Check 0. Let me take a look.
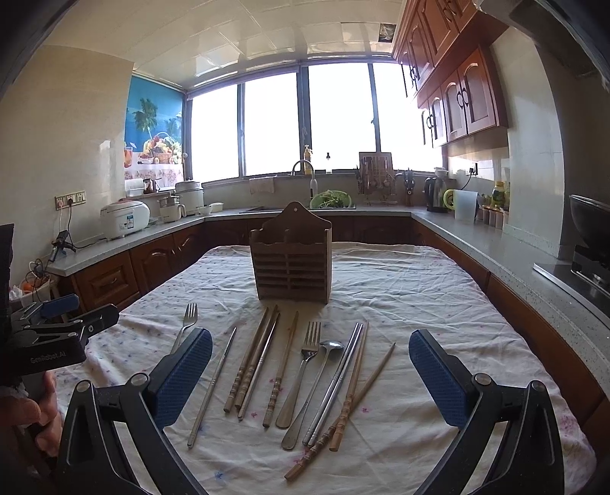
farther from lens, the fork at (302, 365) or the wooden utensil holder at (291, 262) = wooden utensil holder
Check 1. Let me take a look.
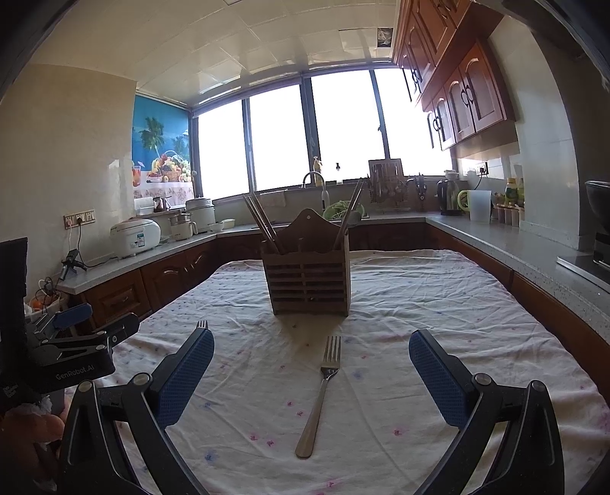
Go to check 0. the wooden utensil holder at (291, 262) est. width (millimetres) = 152
